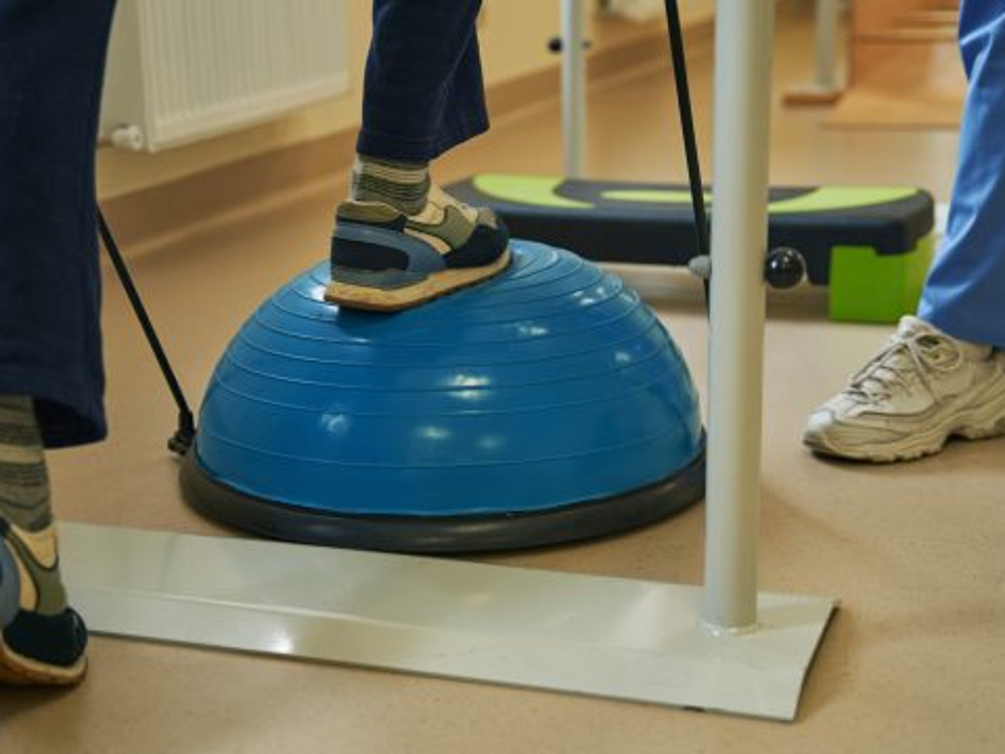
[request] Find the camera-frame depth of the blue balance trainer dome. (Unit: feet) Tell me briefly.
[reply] Looks like 8.8 ft.
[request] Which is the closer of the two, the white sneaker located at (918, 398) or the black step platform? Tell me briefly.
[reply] The white sneaker sits closer.
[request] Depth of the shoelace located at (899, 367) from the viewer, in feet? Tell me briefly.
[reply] Maybe 9.8 ft.
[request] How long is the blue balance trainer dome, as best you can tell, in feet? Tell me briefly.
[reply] 1.8 ft or so.
